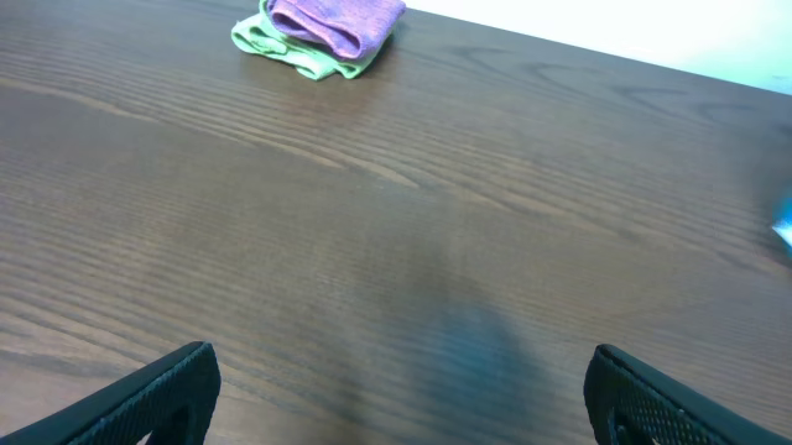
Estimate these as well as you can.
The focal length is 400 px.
Prompt: Would the centre of the photo get closer to the green cloth at (256, 37) if the green cloth at (256, 37) were nudged slightly rightward?
Response: yes

Prompt: From the middle of the image, which direction, left or right, should a sideways sweep go so that it reaches the border having never met the green cloth at (256, 37)?
Response: right

